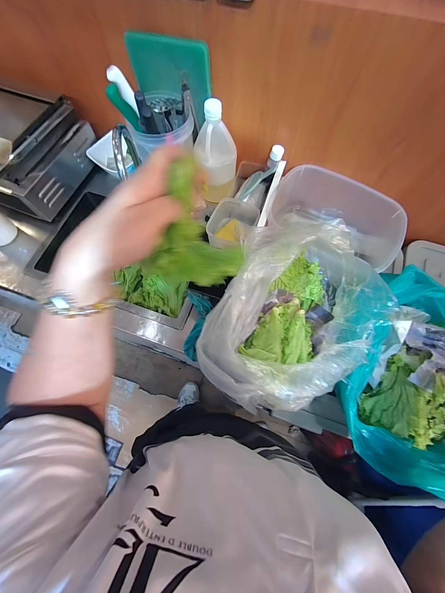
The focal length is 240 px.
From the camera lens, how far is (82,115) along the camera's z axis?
0.799 m

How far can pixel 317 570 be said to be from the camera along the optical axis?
0.171 meters

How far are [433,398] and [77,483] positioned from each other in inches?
23.86

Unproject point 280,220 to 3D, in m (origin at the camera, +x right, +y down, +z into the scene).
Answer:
(0.193, -0.253, 0.790)

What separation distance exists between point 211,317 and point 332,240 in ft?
0.826

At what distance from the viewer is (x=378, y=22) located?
0.416 meters

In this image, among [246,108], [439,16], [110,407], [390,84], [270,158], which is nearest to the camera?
[439,16]

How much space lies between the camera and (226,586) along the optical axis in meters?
0.146

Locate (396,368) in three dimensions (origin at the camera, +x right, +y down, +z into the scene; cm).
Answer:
(37.7, 15.6, 51.7)

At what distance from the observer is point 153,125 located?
514mm

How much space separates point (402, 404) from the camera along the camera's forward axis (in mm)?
482

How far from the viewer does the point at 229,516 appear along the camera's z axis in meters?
0.190

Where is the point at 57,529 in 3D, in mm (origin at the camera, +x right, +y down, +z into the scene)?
(-108, 152, 156)

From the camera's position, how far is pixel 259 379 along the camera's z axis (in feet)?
1.179

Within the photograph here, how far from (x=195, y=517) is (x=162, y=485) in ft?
0.117

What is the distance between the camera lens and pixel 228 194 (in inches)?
28.25

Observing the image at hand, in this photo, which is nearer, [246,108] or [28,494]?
[28,494]

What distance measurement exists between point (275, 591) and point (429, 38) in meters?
0.757

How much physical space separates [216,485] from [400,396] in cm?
46.7

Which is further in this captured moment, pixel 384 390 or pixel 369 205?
pixel 369 205

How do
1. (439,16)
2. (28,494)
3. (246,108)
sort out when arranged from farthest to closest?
(246,108) → (439,16) → (28,494)

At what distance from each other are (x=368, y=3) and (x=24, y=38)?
33.80 inches

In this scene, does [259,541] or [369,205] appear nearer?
[259,541]
